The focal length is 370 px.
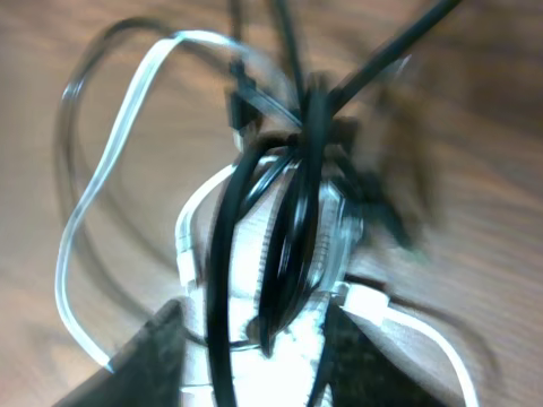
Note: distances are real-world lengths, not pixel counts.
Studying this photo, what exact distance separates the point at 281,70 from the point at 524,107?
0.336 feet

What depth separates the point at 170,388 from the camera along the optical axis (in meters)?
0.084

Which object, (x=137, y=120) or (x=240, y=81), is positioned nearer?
(x=240, y=81)

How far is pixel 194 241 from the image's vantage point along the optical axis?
8.32 inches

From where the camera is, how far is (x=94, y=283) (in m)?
0.247

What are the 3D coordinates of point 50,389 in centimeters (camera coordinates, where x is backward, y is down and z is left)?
(-28.2, 15.0, 17.8)

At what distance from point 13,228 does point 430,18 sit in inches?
12.30

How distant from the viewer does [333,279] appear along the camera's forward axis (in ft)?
0.592

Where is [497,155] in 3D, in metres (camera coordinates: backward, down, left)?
(-0.152, -0.019, -0.089)

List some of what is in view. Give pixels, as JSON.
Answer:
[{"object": "white cord", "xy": [74, 227]}]

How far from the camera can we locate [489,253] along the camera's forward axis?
156 millimetres

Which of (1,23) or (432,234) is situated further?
(1,23)

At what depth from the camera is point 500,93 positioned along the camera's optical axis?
149 millimetres

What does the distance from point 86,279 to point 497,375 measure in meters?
0.243

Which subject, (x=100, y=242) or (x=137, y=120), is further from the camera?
(x=100, y=242)

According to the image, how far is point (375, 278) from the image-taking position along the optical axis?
0.574 ft

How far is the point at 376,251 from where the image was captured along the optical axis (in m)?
0.173

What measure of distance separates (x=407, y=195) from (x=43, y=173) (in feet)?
0.799
